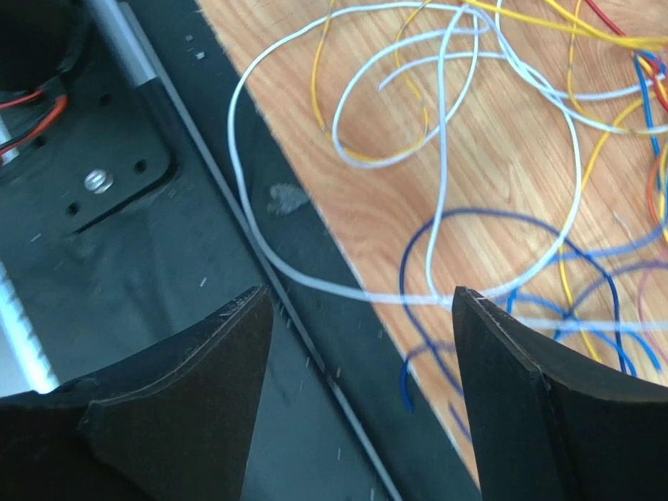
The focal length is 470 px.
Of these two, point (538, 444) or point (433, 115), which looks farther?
point (433, 115)

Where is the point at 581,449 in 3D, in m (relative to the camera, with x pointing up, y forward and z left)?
(-0.026, 0.059, -0.033)

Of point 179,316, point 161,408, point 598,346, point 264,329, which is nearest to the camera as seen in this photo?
point 161,408

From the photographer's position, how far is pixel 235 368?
0.364 feet

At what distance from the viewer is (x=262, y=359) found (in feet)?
0.455

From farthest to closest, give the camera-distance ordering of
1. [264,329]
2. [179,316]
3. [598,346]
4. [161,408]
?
[179,316] → [598,346] → [264,329] → [161,408]

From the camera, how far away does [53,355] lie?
0.238 m

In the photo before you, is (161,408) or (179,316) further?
(179,316)

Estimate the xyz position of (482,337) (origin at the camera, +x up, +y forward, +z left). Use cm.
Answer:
(-2.1, 10.8, -3.5)

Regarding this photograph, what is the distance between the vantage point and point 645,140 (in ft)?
0.672

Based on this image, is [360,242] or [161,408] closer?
[161,408]

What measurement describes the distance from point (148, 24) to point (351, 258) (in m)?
0.170

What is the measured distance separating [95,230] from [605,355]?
9.86 inches

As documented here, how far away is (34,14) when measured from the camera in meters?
0.213

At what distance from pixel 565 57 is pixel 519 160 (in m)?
0.055

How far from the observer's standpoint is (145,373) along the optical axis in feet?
0.278

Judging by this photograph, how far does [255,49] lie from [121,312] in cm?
14.8

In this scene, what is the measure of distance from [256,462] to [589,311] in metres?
0.169

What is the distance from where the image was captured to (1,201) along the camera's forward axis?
24.7 centimetres

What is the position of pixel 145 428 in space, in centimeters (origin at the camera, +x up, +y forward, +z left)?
(-2.5, 6.8, 2.7)

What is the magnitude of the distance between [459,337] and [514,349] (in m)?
0.046

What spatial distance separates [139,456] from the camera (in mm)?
66

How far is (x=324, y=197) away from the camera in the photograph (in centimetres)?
22.9
